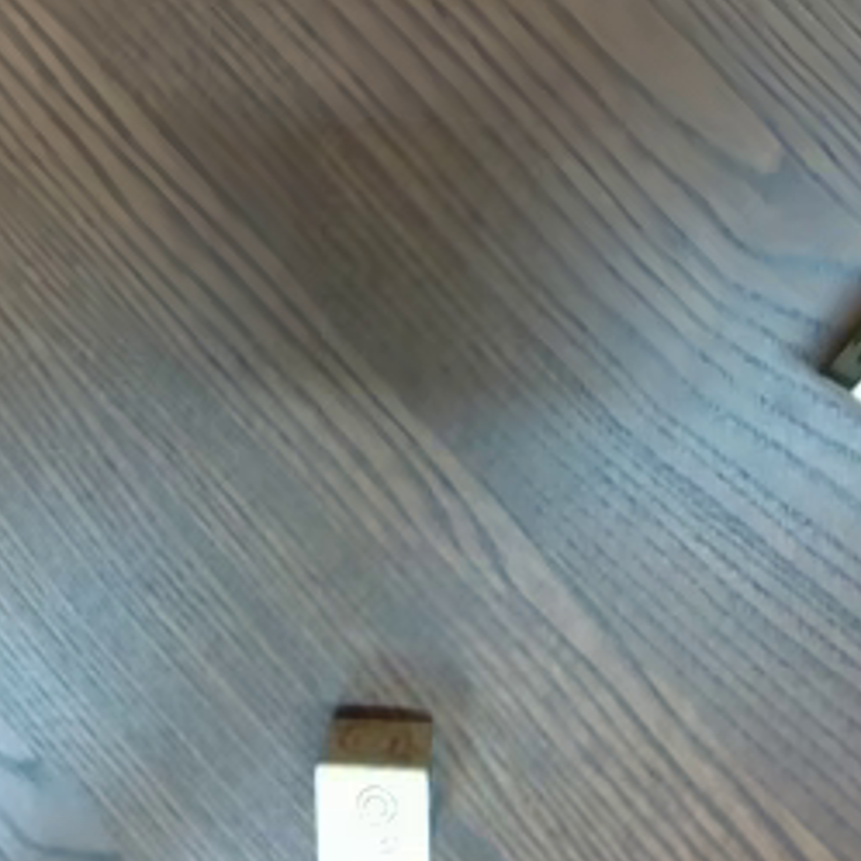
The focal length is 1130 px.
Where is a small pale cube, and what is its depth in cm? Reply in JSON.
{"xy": [371, 779], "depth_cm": 30.3}
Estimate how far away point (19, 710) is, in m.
0.35
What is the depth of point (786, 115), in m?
0.30
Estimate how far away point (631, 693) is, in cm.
32.1
